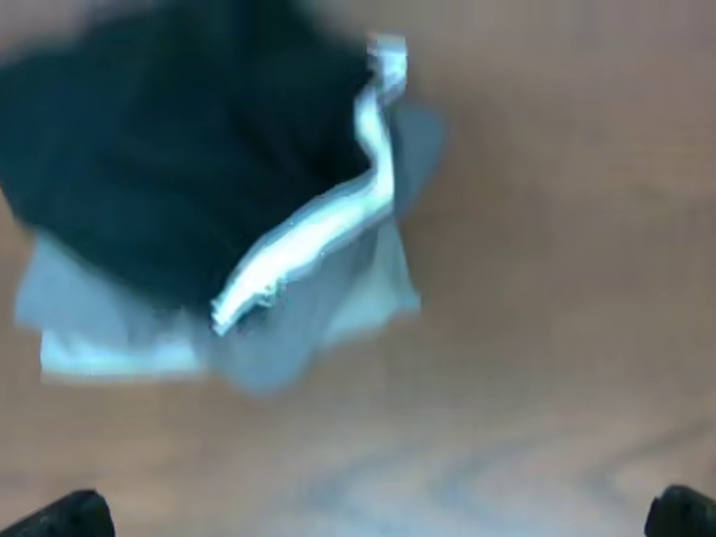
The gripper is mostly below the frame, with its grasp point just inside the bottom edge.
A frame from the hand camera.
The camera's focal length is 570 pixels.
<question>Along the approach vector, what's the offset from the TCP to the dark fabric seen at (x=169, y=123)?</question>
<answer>238mm</answer>
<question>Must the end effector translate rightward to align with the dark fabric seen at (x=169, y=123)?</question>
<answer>No</answer>
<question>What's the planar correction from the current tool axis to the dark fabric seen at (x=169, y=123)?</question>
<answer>Left 110mm / up 32mm</answer>
